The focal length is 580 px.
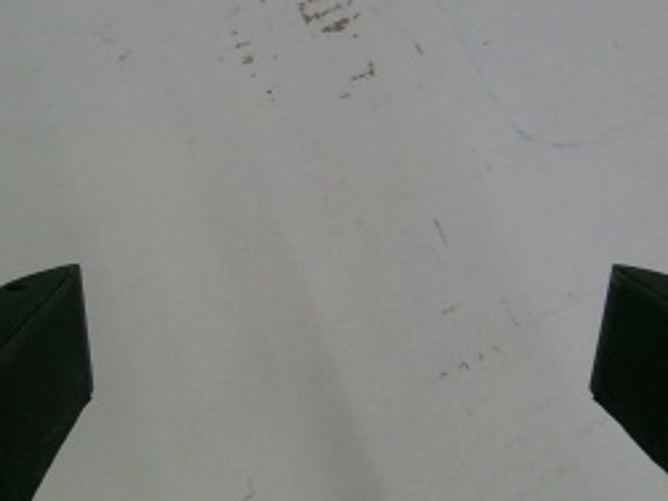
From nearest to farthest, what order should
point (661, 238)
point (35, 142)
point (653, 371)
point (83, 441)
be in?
1. point (653, 371)
2. point (83, 441)
3. point (35, 142)
4. point (661, 238)

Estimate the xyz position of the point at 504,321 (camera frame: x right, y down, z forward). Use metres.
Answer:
(0.083, 0.035, 0.292)

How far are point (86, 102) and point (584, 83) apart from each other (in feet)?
0.895

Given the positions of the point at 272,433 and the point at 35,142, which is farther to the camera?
the point at 35,142

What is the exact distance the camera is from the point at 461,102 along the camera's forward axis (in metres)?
0.322

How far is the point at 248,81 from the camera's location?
12.32 inches

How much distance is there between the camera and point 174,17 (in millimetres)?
318

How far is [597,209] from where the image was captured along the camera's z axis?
31.4cm

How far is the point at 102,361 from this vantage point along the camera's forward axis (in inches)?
10.47

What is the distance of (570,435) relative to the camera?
280 millimetres

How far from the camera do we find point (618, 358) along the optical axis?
0.313 feet

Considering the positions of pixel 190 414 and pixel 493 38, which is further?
pixel 493 38

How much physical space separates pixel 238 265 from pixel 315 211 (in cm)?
4.8

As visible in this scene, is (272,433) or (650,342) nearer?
(650,342)

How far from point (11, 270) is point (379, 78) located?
216 mm

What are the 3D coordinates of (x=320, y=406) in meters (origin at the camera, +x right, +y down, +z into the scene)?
(-0.007, 0.073, 0.271)

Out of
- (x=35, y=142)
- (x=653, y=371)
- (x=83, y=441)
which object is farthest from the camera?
(x=35, y=142)

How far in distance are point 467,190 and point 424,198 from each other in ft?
0.076

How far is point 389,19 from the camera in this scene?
1.089 feet

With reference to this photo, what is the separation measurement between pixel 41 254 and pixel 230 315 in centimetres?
9.9

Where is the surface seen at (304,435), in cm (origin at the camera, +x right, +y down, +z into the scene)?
(-1.4, 8.6, 26.7)

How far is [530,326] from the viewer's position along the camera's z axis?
29.3cm

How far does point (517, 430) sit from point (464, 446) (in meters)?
0.027
